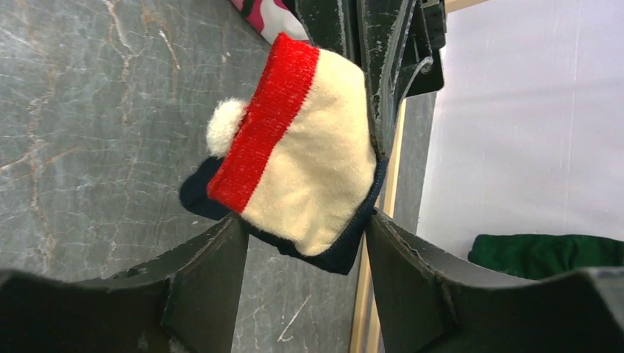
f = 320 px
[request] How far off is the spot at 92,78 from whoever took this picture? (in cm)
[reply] roughly 23.5 cm
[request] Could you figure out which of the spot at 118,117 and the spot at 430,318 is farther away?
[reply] the spot at 118,117
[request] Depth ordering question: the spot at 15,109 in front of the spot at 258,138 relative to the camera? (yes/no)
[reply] no
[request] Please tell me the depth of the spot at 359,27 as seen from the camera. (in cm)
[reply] roughly 13.2 cm
